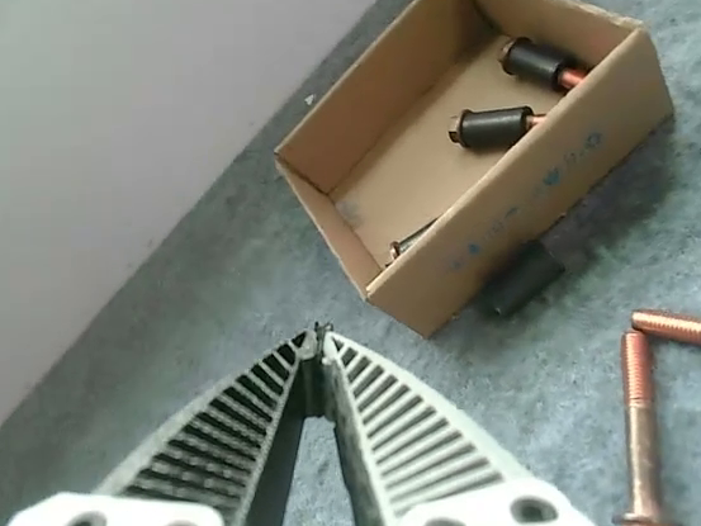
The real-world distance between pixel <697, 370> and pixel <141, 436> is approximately 34.4 centimeters.
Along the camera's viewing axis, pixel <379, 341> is 29.8 centimeters out.
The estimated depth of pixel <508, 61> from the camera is 30.6 centimeters.
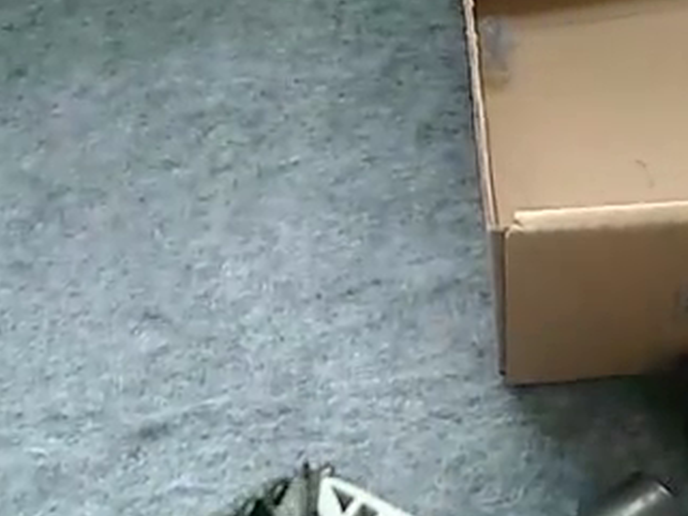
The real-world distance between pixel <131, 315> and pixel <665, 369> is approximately 13.0 centimeters.
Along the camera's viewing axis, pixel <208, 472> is 21.2 centimeters out.
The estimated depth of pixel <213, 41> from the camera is 31.3 centimeters.
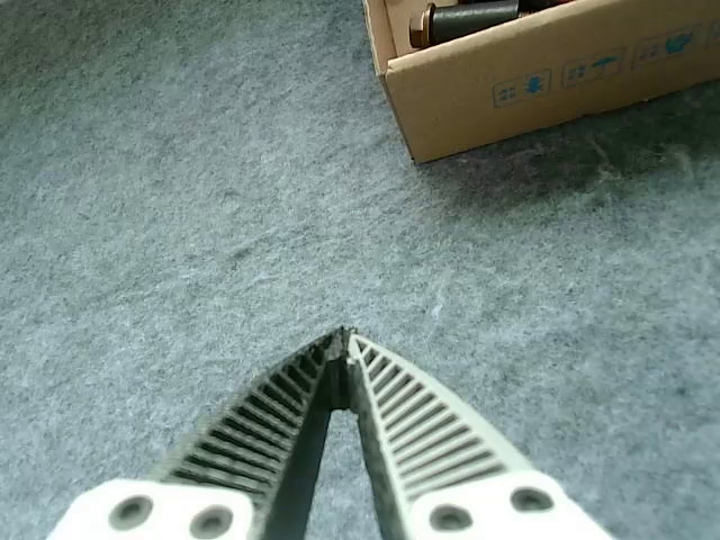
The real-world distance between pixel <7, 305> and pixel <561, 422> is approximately 25.5 centimeters.
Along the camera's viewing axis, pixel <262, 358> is 19.4 centimeters out.
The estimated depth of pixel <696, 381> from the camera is 14.7 centimeters.
